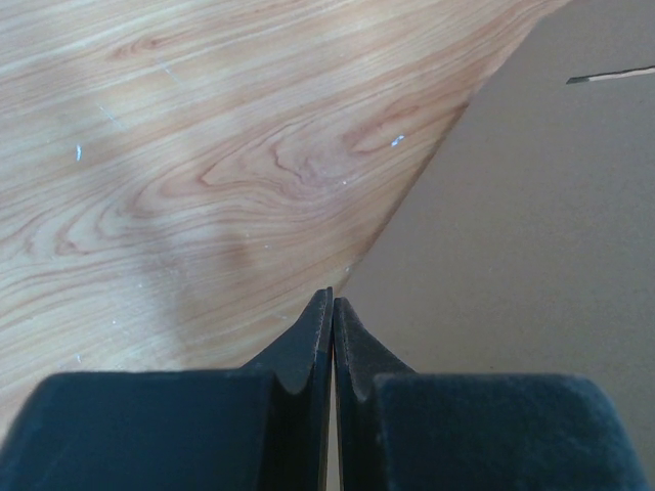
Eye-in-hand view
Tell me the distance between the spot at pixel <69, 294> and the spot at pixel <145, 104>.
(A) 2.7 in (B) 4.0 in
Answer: B
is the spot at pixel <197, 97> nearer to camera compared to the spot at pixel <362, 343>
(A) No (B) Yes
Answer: A
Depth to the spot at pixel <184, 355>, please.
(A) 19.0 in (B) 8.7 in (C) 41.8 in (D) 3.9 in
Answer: B
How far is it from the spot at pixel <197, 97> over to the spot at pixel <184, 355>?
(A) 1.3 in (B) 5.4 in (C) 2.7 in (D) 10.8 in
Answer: B
